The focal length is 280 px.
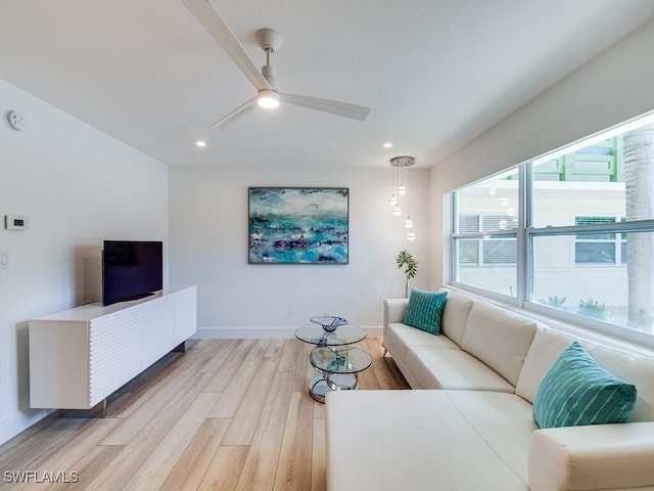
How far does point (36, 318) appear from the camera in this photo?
7.03 feet

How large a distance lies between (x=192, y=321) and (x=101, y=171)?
198cm

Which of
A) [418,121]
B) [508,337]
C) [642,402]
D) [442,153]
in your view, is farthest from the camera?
[442,153]

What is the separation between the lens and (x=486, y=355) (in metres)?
2.18

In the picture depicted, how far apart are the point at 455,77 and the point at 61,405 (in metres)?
3.65

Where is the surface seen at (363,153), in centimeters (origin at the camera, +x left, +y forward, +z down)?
(-46, 353, -115)

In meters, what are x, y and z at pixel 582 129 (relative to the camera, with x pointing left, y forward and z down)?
(-1.64, 1.80, -0.74)

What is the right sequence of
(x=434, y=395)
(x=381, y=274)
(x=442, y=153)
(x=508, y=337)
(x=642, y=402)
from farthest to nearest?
(x=381, y=274) > (x=442, y=153) > (x=508, y=337) > (x=434, y=395) > (x=642, y=402)

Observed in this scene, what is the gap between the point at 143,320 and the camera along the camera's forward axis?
266cm

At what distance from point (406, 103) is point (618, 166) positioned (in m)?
1.44

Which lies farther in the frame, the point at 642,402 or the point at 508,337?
the point at 508,337

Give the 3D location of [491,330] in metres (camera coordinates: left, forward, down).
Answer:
(-1.29, 2.22, 0.67)

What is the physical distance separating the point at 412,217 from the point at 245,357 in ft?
9.82

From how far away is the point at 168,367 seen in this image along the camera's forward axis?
3152 mm

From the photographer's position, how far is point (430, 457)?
47.9 inches

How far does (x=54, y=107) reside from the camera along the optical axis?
92.4 inches

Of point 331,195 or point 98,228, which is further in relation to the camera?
point 331,195

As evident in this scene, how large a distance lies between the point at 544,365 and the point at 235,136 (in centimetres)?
321

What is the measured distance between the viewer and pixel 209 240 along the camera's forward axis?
161 inches

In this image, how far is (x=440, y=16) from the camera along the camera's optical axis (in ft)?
4.58

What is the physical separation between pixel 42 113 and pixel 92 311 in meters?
1.65

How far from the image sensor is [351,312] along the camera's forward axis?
4.15 m

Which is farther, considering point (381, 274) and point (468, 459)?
point (381, 274)
